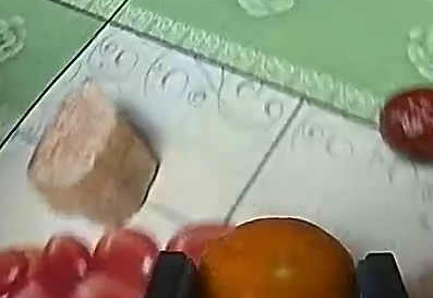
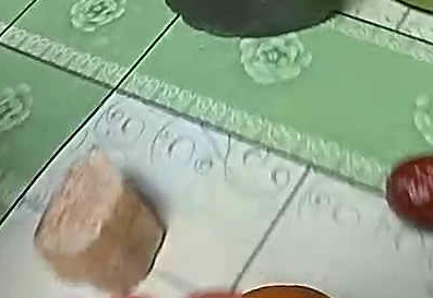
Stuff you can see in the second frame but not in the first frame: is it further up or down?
up
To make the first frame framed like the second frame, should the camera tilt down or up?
up
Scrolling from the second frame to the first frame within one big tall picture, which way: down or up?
down
